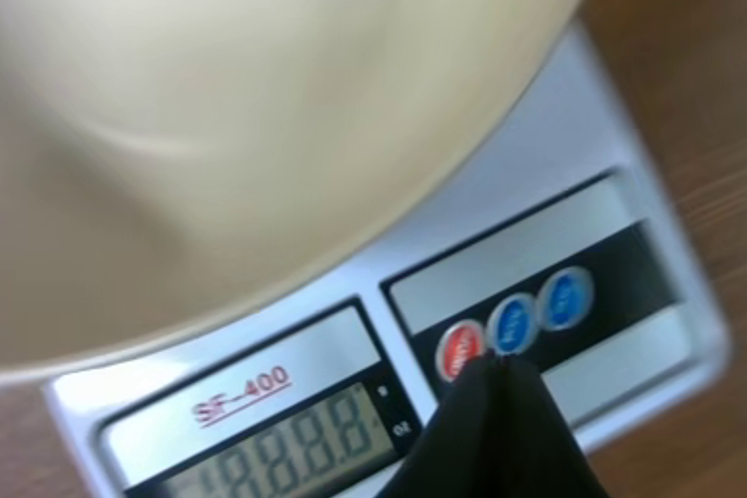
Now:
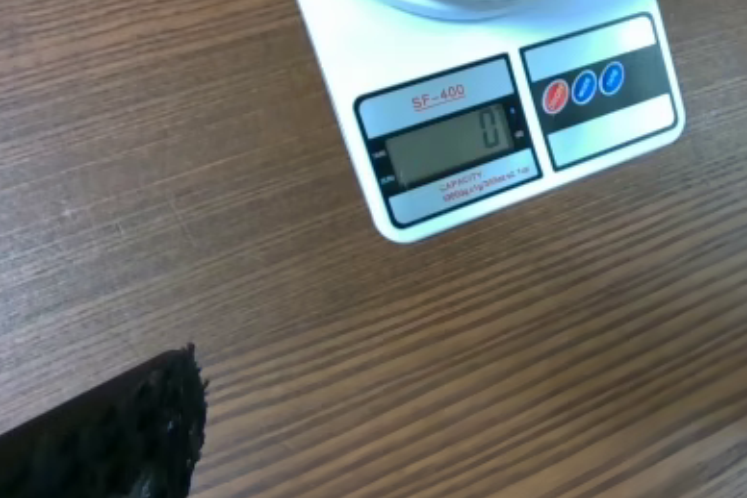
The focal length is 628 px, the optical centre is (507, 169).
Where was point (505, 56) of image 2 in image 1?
[355, 302]
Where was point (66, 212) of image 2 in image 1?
out of view
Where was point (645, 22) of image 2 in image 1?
[612, 188]
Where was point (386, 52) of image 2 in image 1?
hidden
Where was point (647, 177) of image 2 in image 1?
[671, 437]
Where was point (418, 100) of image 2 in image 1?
[207, 408]
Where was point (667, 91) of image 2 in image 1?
[674, 301]
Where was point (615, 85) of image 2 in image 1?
[571, 310]
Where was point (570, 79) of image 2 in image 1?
[484, 316]
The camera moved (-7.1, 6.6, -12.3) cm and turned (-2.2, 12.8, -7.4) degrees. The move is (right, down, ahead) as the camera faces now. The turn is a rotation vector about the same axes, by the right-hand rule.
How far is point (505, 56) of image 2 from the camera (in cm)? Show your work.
Match in image 1: (355, 302)
Lens distortion: small
With the camera's turn undone = (355, 302) rotated by (2.2, -12.8, 7.4) degrees = (181, 256)
Parallax in x = 181 − 505 = -324 px
Pixels from centre = 181 − 507 = -326 px
Depth = (focal length × move right − pixels from centre × move ahead) ÷ parallax = (628 × (-7.1) − (-326) × (-12.3)) ÷ (-324) = (-4458.8 − 4009.8) ÷ (-324) = -8468.6 ÷ (-324) = 26.1 cm
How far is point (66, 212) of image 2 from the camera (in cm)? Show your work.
Match in image 1: out of view, so can't triangulate
Estimated depth ≈ 22.9 cm
